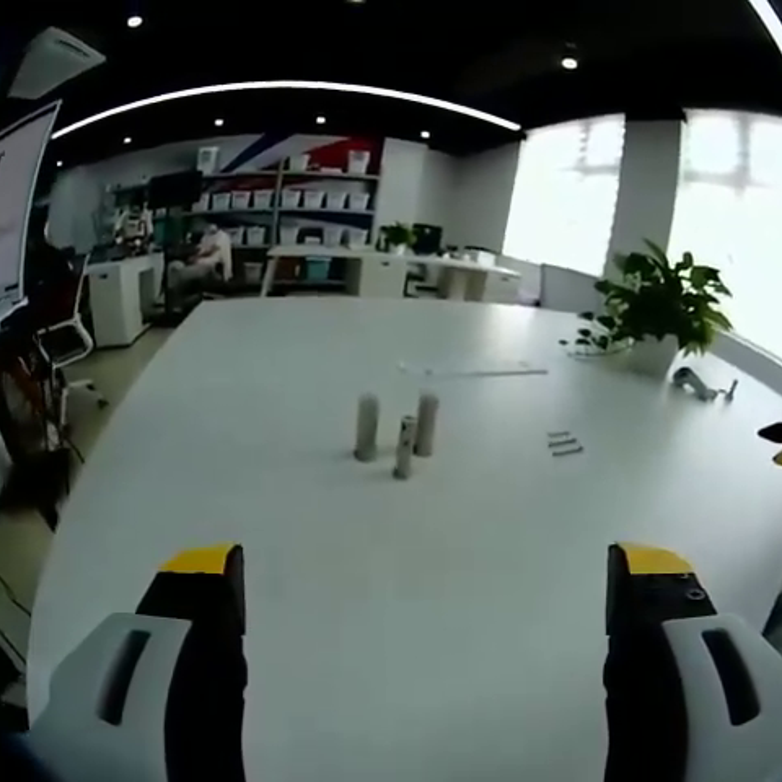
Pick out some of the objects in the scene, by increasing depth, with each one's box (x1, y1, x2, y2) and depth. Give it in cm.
gray cylinder: [354, 394, 380, 461], 32.0 cm
gray cylinder: [394, 415, 417, 479], 32.3 cm
gray cylinder: [414, 393, 438, 458], 34.1 cm
green potted plant: [577, 241, 731, 376], 71.3 cm
green potted plant: [381, 223, 415, 254], 305.5 cm
white storage bin: [282, 189, 301, 209], 400.6 cm
white storage bin: [349, 150, 370, 174], 400.9 cm
white storage bin: [303, 189, 324, 210], 408.7 cm
white storage bin: [246, 226, 266, 246], 411.4 cm
white storage bin: [324, 191, 347, 210], 419.9 cm
white storage bin: [349, 192, 370, 212], 432.9 cm
white storage bin: [323, 226, 344, 248], 447.2 cm
white storage bin: [349, 228, 368, 248], 456.6 cm

